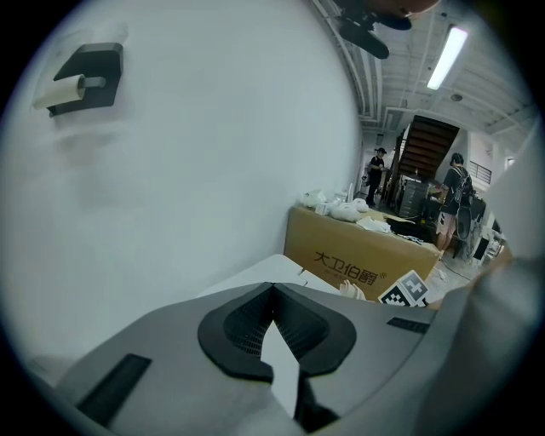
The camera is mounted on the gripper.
Prompt: I need to know which is nearer the camera, the surface at (x=375, y=236) or the surface at (x=316, y=203).
[1] the surface at (x=316, y=203)
[2] the surface at (x=375, y=236)
Response: 2

Prompt: distance the surface at (x=382, y=223) and the surface at (x=352, y=165)
[1] 2.08 m
[2] 3.81 m
Response: 1

Prompt: I need the actual distance from the surface at (x=375, y=236) to the surface at (x=349, y=150), not the on-screen one.
[1] 0.91 m
[2] 1.98 m
Response: 2

Prompt: Find the depth of the surface at (x=352, y=165).
[1] 2.21 m
[2] 4.28 m
[3] 8.27 m
Response: 1

Prompt: the surface at (x=233, y=252) further from lens than the surface at (x=330, y=279)
[1] No
[2] Yes
Response: 1

Prompt: Of the surface at (x=349, y=150) and the surface at (x=382, y=223), which sits deeper in the scene?
[1] the surface at (x=382, y=223)
[2] the surface at (x=349, y=150)
Response: 2

Prompt: Between the surface at (x=330, y=279) and the surface at (x=233, y=252), how far is it?
[1] 0.39 m
[2] 0.56 m
[3] 1.18 m
[4] 0.81 m
Response: 2

